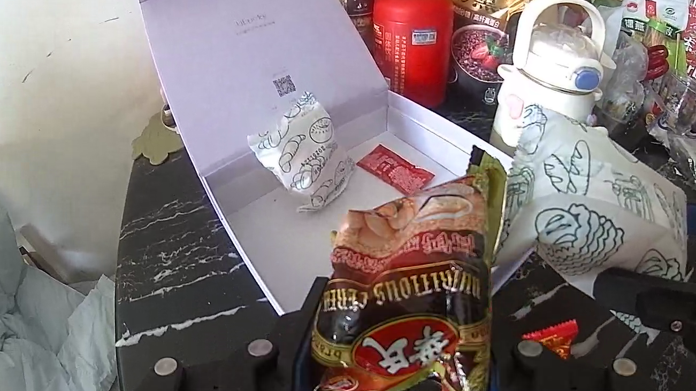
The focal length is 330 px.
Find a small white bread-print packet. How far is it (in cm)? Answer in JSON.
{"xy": [304, 154], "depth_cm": 26.5}
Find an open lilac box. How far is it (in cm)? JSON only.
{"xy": [256, 240], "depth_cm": 27.7}
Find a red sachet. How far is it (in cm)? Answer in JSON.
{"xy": [395, 170], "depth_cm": 33.6}
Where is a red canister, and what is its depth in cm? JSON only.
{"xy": [414, 47], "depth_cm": 35.9}
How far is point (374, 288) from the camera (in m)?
0.08
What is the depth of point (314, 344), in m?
0.08
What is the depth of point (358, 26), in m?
0.38
